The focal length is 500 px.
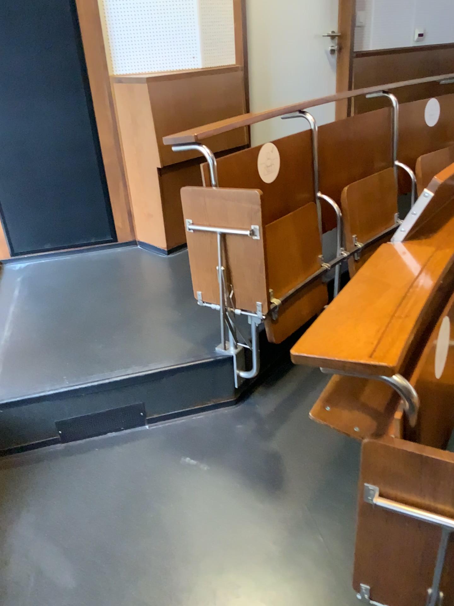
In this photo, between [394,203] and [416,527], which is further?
[394,203]

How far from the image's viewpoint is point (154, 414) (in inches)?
73.5

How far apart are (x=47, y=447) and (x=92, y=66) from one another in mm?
1800

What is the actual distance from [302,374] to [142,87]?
5.15 ft

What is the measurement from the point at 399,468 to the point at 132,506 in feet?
3.17

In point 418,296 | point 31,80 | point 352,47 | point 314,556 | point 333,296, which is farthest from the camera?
point 352,47

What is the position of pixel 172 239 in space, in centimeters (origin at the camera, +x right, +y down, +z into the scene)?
(-29, -32, 276)

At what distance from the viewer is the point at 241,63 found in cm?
278

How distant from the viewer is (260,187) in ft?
6.08

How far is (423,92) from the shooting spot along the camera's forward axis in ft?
8.54

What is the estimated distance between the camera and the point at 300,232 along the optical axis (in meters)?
1.94

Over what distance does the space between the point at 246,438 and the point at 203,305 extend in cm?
53

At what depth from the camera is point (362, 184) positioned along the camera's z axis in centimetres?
232

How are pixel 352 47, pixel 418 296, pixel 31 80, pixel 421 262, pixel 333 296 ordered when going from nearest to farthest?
pixel 418 296, pixel 421 262, pixel 333 296, pixel 31 80, pixel 352 47

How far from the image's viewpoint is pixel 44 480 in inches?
64.7

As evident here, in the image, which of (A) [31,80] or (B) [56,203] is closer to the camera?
(A) [31,80]

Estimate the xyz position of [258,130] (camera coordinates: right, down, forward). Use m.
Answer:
(0.15, -0.80, 2.40)

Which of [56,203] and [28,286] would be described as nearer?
[28,286]

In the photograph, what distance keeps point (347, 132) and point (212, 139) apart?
66 cm

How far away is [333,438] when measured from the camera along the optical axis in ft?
5.66

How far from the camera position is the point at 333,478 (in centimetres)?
158

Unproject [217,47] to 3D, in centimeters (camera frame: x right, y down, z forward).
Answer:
(-4, -132, 266)

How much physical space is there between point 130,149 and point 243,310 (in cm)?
136
